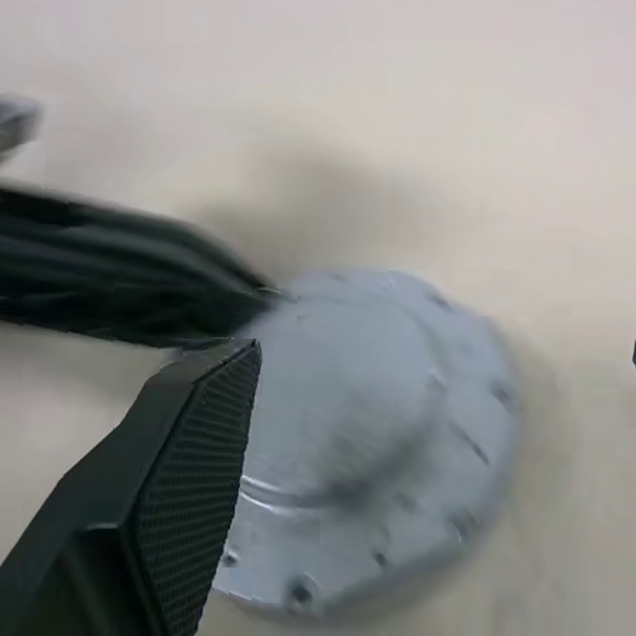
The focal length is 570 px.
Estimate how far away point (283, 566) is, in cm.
12.1
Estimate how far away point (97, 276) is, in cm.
13.3
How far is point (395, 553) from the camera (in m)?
0.121
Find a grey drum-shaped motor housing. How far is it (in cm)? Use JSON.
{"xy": [380, 453], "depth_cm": 12.5}
